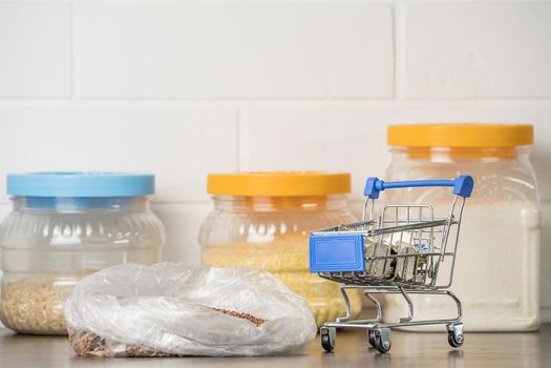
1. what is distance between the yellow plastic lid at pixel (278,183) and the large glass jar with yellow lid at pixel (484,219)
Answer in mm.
153 millimeters
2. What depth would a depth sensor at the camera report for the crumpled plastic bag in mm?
1075 millimeters
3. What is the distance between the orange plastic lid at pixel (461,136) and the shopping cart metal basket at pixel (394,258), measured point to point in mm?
148 millimeters
